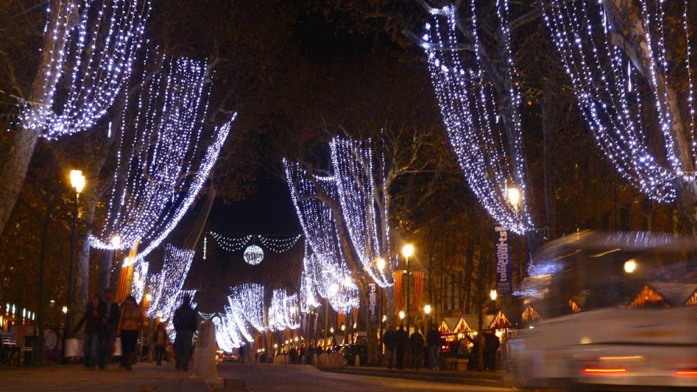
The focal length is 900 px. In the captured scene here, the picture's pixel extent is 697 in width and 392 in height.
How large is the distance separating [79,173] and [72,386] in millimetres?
15453

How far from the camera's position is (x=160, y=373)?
18677 mm

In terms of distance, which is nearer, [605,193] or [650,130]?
[650,130]

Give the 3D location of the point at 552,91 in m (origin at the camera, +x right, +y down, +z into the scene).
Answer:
(6.54, -3.37, 28.72)

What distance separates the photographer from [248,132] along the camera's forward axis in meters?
42.5

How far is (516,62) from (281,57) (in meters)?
13.4

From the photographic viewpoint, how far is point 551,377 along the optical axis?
42.1 ft

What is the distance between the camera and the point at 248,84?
129 ft

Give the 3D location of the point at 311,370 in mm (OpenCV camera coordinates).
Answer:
(-1444, 6797, 34958)

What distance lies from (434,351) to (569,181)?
1239 cm

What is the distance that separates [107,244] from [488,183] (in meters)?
14.8

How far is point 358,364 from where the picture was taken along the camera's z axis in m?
45.4

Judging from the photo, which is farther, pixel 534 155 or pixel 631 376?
pixel 534 155

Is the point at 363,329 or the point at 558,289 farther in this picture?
the point at 363,329

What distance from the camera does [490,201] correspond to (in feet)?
134

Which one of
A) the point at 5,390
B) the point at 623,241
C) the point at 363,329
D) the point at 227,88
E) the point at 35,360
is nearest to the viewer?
the point at 5,390

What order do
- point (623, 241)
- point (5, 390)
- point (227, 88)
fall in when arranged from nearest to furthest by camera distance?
point (5, 390)
point (623, 241)
point (227, 88)

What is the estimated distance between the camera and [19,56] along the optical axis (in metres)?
26.8

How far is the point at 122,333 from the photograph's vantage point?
761 inches

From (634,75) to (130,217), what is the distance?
67.4 ft

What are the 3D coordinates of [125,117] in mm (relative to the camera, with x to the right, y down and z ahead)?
(-8367, -2941, 33599)

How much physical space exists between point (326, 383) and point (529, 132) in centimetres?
2490

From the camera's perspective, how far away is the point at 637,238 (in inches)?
512
